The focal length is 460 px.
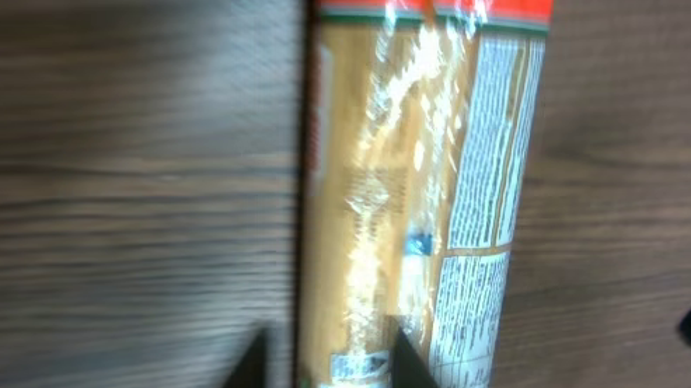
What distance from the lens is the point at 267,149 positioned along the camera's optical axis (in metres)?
0.166

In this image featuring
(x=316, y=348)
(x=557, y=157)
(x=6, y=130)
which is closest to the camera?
(x=6, y=130)

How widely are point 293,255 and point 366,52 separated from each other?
3.33 inches

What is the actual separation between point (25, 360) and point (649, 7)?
0.958 ft

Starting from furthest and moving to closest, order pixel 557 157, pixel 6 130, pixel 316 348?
1. pixel 557 157
2. pixel 316 348
3. pixel 6 130

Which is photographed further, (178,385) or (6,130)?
(178,385)

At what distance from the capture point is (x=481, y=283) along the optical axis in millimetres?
178

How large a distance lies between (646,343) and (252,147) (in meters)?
0.263

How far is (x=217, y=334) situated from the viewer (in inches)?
7.13

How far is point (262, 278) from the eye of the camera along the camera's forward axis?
18.0 centimetres

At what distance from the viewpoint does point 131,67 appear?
0.142 m

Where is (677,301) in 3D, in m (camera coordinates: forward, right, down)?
(0.277, 0.194, 0.063)

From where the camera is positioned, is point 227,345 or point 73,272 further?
point 227,345

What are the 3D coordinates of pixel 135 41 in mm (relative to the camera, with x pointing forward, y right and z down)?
(141, -67, -49)

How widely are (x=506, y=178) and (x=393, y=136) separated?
0.157 ft

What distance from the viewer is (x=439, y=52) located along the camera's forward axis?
5.60 inches

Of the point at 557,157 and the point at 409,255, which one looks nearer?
the point at 409,255

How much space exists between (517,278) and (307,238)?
0.383 ft

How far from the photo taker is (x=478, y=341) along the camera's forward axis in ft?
0.618

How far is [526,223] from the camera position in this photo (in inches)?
8.61

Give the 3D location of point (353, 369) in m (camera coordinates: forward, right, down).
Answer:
(0.174, 0.003, 0.066)

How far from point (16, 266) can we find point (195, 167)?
0.068 metres

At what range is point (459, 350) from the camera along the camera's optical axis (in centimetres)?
18.6
